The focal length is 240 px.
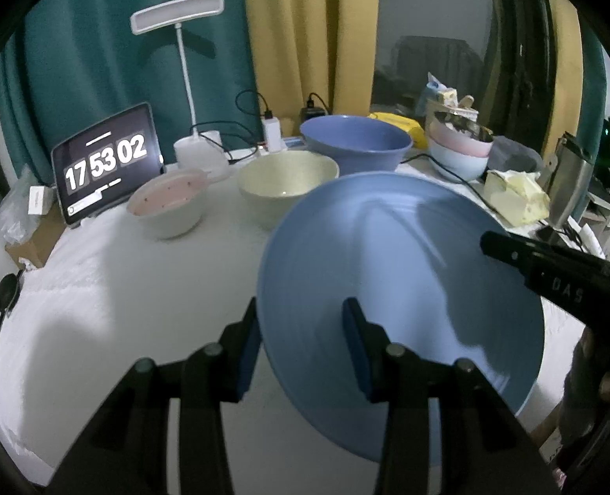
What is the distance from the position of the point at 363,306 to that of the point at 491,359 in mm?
95

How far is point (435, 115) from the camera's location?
0.326 m

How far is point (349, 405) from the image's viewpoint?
0.294 feet

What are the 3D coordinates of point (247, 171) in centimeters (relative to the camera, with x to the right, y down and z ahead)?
(-7.1, -9.4, 28.1)

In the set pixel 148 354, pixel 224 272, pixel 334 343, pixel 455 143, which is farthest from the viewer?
pixel 455 143

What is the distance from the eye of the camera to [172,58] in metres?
0.280

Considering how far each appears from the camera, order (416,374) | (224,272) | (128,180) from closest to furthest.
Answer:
(416,374) < (224,272) < (128,180)

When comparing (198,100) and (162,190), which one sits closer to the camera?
(162,190)

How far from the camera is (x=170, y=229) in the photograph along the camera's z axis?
263 mm

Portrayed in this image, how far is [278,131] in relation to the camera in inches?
15.20

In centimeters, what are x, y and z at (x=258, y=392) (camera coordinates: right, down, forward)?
(-3.5, 11.1, 15.7)

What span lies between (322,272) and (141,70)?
499 millimetres

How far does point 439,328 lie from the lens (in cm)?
12.7

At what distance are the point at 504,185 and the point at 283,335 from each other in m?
0.375

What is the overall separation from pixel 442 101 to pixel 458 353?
496 millimetres

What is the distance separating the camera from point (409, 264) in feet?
0.498

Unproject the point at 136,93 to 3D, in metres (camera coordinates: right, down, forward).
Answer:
(-0.344, -0.315, 0.323)

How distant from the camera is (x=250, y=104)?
440mm

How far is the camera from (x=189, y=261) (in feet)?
0.848

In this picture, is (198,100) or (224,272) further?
(198,100)

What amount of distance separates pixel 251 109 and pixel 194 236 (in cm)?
32.4

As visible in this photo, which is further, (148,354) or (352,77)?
(352,77)

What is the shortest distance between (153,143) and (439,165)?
516 mm
